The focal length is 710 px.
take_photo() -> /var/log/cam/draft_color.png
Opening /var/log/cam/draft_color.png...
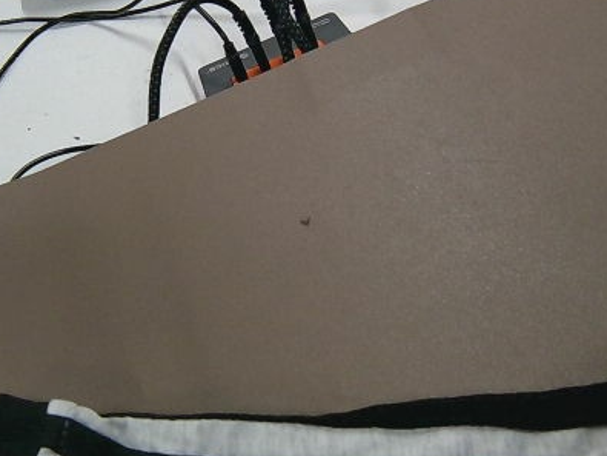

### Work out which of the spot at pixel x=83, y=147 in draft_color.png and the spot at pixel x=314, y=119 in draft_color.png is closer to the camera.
spot at pixel x=314, y=119 in draft_color.png

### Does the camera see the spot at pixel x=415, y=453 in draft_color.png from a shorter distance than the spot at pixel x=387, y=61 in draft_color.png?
Yep

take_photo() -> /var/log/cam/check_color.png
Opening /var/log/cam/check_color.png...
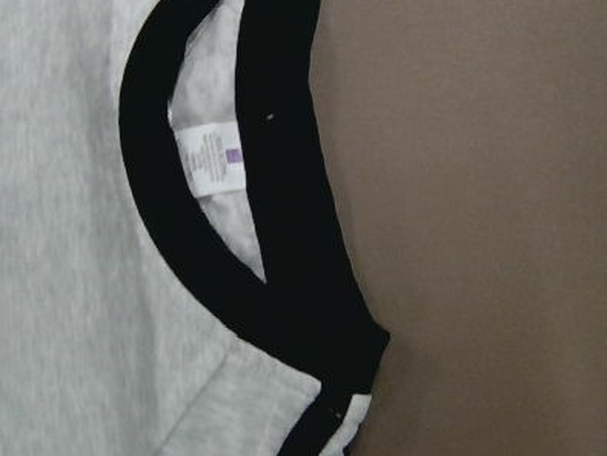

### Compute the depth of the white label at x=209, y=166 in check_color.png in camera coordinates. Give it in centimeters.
25.2

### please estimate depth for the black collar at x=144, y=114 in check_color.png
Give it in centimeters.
25.6

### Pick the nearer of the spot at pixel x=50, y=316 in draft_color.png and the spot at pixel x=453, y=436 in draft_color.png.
spot at pixel x=453, y=436 in draft_color.png

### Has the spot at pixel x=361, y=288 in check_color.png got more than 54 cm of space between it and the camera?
Nope

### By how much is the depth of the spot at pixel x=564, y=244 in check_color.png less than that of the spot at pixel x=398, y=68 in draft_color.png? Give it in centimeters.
4.6

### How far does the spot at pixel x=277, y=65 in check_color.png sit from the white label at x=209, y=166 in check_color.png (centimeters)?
4.5

